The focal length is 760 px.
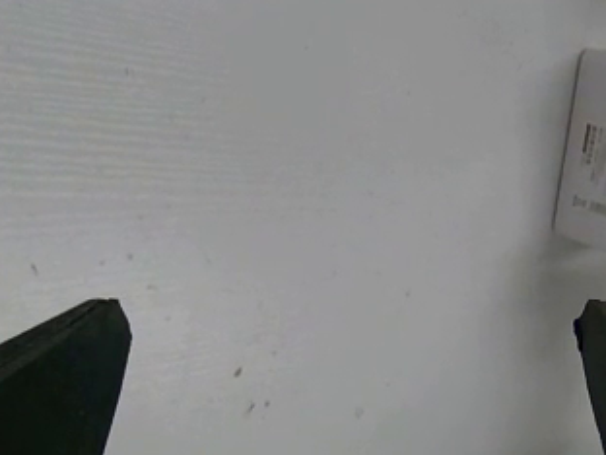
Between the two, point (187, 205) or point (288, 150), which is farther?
point (288, 150)

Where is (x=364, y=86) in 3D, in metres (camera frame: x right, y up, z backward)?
(0.035, 0.078, -0.422)

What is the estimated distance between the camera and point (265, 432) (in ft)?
1.472

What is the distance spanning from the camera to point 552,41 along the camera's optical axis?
1.690 ft

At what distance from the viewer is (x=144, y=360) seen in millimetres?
385

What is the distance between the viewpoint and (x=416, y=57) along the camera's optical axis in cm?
44.1

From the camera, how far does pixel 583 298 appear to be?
2.082ft

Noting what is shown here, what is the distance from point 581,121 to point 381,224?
19.4 cm

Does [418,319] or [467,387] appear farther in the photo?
[467,387]

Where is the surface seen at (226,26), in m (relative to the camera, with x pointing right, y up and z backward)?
(-0.035, 0.094, -0.362)

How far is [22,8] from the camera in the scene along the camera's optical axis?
0.308m

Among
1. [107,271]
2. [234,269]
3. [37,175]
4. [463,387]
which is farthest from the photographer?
[463,387]

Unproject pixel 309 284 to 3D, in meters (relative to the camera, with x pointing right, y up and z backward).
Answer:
(0.005, -0.033, -0.437)

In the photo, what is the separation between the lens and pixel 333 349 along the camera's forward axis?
464 millimetres

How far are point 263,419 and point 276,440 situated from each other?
0.068ft

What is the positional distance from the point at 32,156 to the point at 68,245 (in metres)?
0.043

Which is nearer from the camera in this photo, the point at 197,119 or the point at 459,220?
the point at 197,119

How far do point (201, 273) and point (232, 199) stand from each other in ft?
0.132

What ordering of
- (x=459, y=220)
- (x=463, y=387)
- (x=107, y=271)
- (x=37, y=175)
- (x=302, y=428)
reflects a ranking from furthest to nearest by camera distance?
1. (x=463, y=387)
2. (x=459, y=220)
3. (x=302, y=428)
4. (x=107, y=271)
5. (x=37, y=175)

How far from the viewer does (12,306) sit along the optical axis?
13.29 inches

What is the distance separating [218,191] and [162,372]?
96 millimetres

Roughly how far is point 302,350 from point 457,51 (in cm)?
20.4

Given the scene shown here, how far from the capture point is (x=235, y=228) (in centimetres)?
39.7
